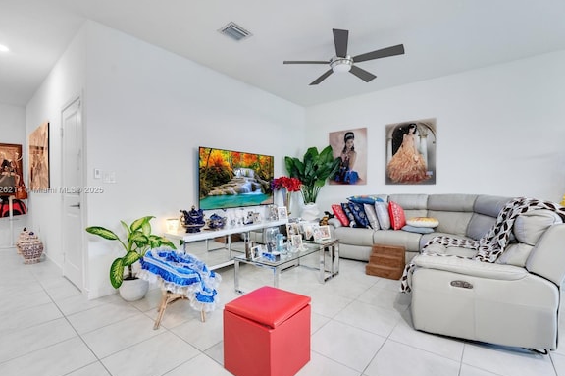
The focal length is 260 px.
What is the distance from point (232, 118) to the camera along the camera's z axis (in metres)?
4.15

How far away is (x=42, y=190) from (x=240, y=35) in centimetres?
403

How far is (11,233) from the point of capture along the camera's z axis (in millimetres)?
5212

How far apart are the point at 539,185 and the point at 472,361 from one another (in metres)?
3.02

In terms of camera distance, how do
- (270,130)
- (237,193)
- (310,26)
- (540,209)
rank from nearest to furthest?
(540,209) < (310,26) < (237,193) < (270,130)

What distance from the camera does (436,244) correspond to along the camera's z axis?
9.48 ft

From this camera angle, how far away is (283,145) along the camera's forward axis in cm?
520

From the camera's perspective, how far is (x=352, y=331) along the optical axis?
201 cm

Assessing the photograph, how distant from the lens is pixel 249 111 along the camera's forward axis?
4448 mm

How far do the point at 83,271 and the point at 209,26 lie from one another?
288 cm

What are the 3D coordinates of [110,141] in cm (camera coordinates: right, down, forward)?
(-179, -48, 282)

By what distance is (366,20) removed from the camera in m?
2.67

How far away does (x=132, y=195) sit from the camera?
9.73ft

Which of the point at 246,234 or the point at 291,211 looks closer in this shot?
the point at 246,234

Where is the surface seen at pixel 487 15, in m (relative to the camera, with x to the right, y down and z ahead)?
(2.03, -1.71, 2.57)

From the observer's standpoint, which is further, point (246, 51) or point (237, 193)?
point (237, 193)

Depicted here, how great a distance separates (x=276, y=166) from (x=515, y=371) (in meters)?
4.08

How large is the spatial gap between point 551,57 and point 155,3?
4.69 meters

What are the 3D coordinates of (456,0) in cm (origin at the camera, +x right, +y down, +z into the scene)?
(159, -171, 237)

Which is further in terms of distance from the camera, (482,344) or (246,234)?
(246,234)

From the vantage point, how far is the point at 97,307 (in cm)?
253

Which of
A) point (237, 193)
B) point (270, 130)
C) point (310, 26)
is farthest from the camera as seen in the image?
point (270, 130)

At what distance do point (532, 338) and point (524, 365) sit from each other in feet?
0.58
